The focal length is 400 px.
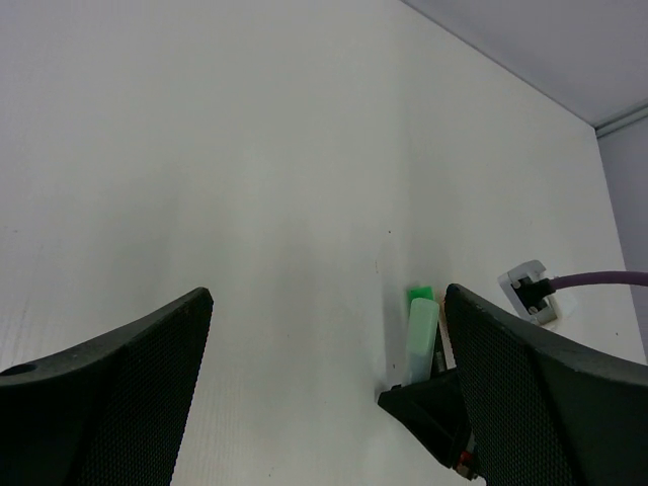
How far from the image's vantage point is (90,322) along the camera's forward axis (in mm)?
260

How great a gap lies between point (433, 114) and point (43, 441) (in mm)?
537

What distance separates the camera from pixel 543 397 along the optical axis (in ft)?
0.27

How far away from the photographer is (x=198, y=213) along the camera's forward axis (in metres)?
0.32

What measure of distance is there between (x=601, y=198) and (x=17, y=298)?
0.88 m

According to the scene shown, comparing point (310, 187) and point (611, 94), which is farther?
point (611, 94)

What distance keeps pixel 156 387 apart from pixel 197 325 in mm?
32

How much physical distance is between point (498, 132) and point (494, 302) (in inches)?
10.81

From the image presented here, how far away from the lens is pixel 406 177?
18.16 inches

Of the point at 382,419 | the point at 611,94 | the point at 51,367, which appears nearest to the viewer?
the point at 51,367

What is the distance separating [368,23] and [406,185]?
224 mm

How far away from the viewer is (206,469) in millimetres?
273

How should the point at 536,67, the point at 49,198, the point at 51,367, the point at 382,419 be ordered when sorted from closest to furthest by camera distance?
1. the point at 51,367
2. the point at 49,198
3. the point at 382,419
4. the point at 536,67

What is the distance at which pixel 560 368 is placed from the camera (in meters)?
0.08

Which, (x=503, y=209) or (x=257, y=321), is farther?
(x=503, y=209)

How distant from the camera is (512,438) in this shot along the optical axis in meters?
0.09

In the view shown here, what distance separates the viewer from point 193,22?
1.193ft

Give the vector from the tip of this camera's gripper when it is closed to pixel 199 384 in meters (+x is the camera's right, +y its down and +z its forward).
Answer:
(-0.092, 0.082, 0.136)

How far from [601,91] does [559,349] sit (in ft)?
2.92

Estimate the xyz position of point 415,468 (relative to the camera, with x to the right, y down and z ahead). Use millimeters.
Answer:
(79, 206, 363)

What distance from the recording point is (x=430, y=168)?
49.0 cm

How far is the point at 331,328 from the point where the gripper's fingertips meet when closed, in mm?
213

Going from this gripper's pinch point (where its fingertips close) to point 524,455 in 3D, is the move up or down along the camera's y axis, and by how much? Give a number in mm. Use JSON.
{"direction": "down", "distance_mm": 29}

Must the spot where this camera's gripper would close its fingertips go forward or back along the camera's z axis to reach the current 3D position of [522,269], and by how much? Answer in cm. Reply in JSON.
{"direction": "forward", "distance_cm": 12.0}

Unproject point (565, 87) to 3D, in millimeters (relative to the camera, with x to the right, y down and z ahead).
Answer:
(456, -305, 760)

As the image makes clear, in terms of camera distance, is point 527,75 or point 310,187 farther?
point 527,75

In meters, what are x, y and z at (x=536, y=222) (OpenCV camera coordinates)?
(0.309, -0.034, 0.590)
